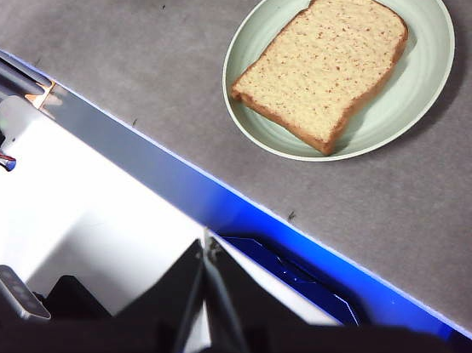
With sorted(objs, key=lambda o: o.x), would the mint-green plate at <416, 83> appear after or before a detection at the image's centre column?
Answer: After
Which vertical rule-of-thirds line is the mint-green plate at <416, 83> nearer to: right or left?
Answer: Right
